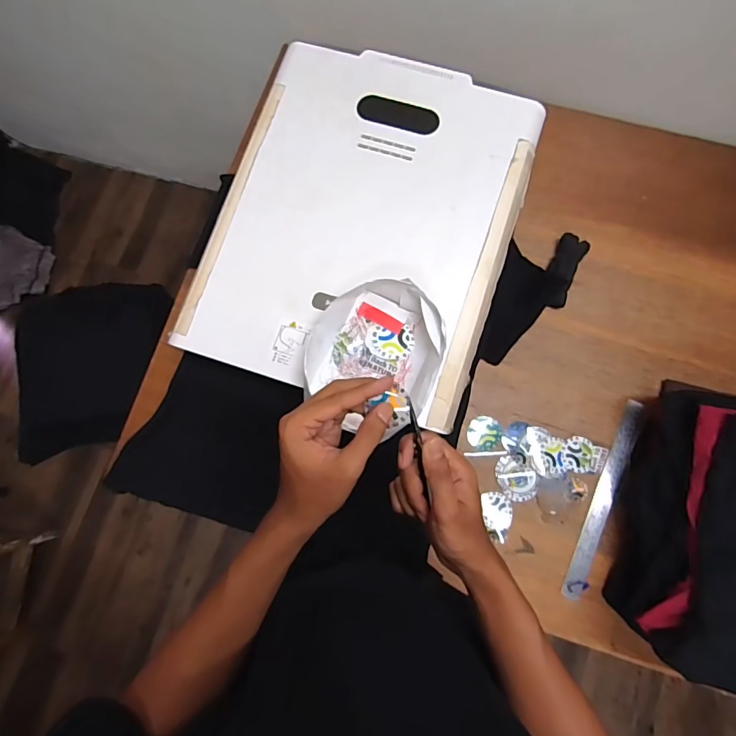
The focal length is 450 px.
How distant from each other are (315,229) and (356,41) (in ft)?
2.350

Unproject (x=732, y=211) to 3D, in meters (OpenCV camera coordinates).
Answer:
(0.640, -0.274, 0.786)

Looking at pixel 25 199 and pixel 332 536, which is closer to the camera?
pixel 332 536

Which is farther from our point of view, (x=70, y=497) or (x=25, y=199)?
(x=25, y=199)

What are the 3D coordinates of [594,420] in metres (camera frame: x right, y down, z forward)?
(0.370, 0.086, 0.730)

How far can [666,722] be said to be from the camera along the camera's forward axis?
1339mm

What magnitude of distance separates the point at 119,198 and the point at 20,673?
167.2 cm

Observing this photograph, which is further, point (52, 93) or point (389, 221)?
point (52, 93)

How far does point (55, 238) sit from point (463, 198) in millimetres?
1733

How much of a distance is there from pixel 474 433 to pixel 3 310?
1.800 m

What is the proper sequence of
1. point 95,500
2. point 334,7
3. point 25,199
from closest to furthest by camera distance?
1. point 334,7
2. point 95,500
3. point 25,199

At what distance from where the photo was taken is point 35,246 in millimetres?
1730

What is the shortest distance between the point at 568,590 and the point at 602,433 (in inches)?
9.80

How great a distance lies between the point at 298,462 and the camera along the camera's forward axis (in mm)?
366

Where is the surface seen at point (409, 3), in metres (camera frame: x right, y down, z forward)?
(0.095, -0.826, 1.018)

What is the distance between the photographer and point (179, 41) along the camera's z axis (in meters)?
1.636

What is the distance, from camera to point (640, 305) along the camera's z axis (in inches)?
29.86

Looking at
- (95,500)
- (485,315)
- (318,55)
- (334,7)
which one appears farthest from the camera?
(95,500)

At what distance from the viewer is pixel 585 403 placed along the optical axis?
735 millimetres

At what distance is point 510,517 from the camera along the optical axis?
0.714 metres

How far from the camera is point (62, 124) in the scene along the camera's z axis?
1.737m

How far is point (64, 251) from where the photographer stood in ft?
5.609

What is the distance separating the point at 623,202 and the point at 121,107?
1.780 metres
